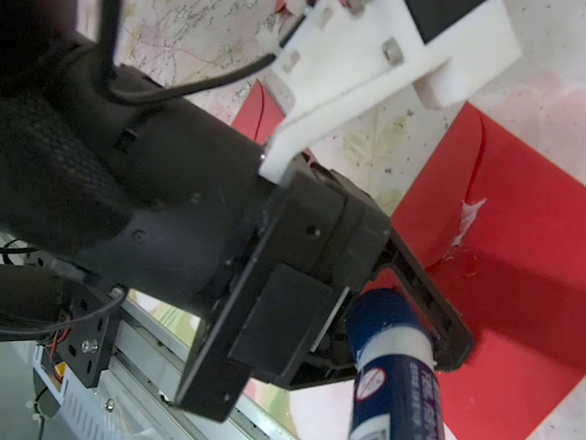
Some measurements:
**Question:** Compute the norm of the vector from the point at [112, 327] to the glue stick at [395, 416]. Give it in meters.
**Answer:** Approximately 0.336 m.

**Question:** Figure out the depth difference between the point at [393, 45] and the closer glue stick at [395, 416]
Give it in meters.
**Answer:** 0.040 m, approximately.

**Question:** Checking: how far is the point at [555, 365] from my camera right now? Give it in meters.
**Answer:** It's 0.141 m away.

